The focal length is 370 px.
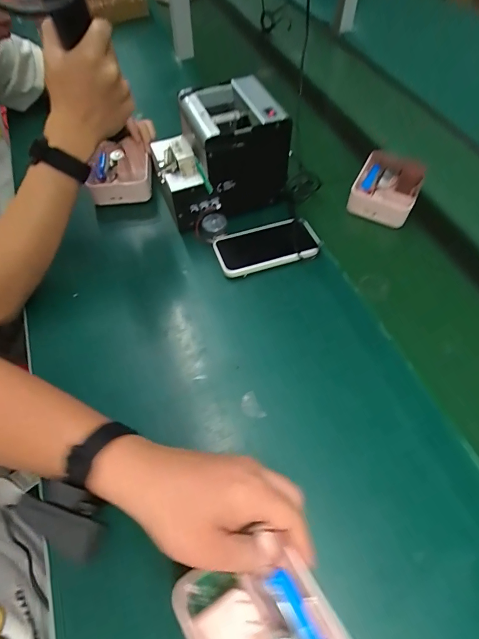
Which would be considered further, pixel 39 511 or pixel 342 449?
pixel 342 449

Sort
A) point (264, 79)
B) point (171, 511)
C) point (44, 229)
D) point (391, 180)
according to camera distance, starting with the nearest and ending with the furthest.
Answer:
1. point (171, 511)
2. point (44, 229)
3. point (391, 180)
4. point (264, 79)

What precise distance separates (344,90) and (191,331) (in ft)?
3.418

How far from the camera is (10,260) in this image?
0.471 m

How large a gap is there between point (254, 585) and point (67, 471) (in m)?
0.179

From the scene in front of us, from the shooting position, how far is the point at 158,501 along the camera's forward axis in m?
0.278

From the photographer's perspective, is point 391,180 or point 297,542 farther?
point 391,180

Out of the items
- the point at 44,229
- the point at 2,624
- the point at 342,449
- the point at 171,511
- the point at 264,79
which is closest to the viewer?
the point at 171,511

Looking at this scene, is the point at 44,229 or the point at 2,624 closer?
the point at 2,624

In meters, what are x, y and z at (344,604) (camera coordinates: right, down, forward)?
(0.097, 0.264, 0.341)

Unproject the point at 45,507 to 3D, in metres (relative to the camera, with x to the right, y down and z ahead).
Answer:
(-0.146, 0.142, 0.278)

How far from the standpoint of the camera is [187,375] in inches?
17.82

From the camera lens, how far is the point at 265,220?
575mm

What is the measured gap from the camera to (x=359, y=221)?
0.627 metres

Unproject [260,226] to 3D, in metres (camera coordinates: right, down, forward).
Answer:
(0.032, -0.145, 0.571)

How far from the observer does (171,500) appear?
27.9cm

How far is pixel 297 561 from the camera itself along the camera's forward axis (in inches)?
11.99

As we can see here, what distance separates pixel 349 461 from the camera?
1.360 feet

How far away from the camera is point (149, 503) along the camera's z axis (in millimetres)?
277

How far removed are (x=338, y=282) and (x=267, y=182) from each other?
0.616 ft

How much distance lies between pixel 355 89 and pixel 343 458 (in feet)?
3.717

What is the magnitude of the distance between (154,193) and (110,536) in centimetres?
49.1

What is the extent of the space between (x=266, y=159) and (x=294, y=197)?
0.120m
